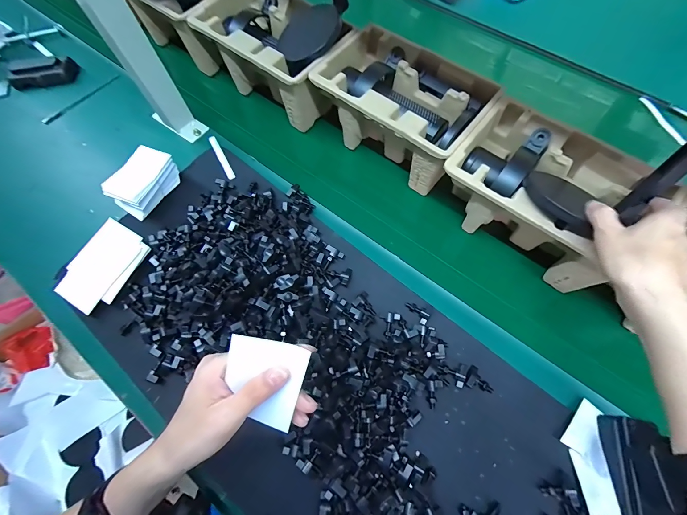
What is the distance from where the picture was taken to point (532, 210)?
33.5 centimetres

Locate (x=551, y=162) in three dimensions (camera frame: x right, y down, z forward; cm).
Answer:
(24.7, -11.3, 36.9)

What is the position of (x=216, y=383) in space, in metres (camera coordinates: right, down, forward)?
(-0.098, 0.097, 0.239)

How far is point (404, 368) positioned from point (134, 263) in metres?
0.363

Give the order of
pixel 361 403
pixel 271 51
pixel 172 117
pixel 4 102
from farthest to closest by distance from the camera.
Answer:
pixel 4 102 > pixel 172 117 > pixel 271 51 > pixel 361 403

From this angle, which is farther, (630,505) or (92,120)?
(92,120)

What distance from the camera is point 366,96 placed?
39.3cm

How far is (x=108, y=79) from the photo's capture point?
55.0cm

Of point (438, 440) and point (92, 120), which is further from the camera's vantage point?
point (92, 120)

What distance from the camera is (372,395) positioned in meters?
0.336

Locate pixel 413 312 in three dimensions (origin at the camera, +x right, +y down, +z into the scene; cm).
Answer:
(8.7, 7.0, 38.8)

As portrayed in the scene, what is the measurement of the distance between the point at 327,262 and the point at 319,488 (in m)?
0.251

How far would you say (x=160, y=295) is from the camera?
15.16 inches

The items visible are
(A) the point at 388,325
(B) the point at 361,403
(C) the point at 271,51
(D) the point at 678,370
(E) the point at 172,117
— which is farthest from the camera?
(E) the point at 172,117

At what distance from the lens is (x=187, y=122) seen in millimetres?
500

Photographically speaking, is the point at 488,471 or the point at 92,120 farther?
the point at 92,120

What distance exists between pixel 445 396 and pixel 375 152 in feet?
1.222

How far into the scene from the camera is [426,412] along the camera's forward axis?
346 mm

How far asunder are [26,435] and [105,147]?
0.699m

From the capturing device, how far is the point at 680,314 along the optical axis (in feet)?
0.696

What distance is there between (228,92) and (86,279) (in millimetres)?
400

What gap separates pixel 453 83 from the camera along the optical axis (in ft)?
1.411

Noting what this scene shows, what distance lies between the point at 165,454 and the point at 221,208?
0.981ft
